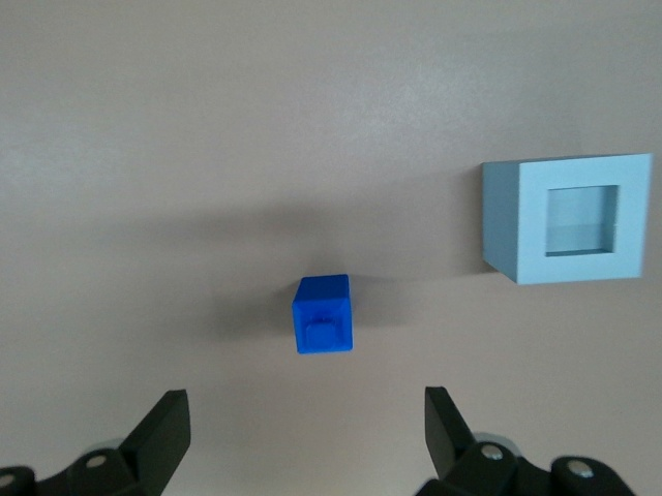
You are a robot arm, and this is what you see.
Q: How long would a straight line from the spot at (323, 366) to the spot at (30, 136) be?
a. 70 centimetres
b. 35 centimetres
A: b. 35 centimetres
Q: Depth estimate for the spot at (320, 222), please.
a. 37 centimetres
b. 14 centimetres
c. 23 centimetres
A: a. 37 centimetres
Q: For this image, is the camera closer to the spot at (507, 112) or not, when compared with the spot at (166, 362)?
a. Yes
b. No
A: a. Yes
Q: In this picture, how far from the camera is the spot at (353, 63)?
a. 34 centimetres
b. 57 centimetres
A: a. 34 centimetres
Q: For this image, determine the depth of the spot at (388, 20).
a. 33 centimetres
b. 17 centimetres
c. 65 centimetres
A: a. 33 centimetres
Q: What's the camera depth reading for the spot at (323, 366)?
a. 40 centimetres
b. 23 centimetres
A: a. 40 centimetres
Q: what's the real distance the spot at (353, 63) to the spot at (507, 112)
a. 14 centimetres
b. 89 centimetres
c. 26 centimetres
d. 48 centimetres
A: a. 14 centimetres
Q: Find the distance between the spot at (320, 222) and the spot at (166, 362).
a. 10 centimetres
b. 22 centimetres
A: b. 22 centimetres
